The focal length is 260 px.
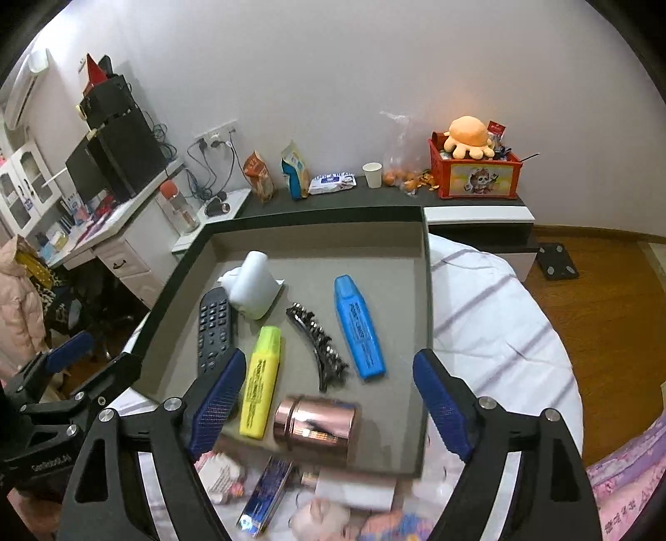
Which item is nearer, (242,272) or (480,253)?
(242,272)

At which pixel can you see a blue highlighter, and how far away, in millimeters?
(360, 329), 216 millimeters

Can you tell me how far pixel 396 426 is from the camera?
0.170 meters

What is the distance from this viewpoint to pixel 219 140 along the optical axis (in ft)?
3.099

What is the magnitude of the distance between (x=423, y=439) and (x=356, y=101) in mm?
1032

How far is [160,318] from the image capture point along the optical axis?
0.250 meters

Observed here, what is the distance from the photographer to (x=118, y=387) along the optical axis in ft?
0.318

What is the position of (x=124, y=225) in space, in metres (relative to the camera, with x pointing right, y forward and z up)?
(-0.805, 0.760, 0.238)

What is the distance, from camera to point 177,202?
916 millimetres

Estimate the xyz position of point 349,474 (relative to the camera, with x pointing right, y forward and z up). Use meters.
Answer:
(0.013, 0.127, -0.117)

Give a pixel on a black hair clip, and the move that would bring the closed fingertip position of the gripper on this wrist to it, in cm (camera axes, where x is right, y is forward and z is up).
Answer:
[319,346], offset (-0.9, 8.9, -1.6)

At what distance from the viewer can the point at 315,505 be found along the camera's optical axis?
112 mm

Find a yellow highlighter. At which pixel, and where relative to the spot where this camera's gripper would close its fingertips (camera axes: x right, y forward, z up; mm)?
(262, 383), offset (-57, 74, -47)

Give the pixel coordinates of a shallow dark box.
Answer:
(421,316)

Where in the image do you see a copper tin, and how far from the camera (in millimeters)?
[319,425], 144 millimeters

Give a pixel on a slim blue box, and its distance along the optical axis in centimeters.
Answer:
[267,495], 14.4 centimeters

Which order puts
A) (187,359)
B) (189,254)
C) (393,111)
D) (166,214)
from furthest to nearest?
1. (166,214)
2. (393,111)
3. (189,254)
4. (187,359)

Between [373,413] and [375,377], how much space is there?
1.22 inches

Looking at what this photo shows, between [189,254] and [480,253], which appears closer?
[480,253]

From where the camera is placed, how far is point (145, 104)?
767 mm

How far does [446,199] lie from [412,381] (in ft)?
2.702

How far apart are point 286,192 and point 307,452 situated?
1.099 metres

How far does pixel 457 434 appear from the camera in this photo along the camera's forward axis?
0.212 ft
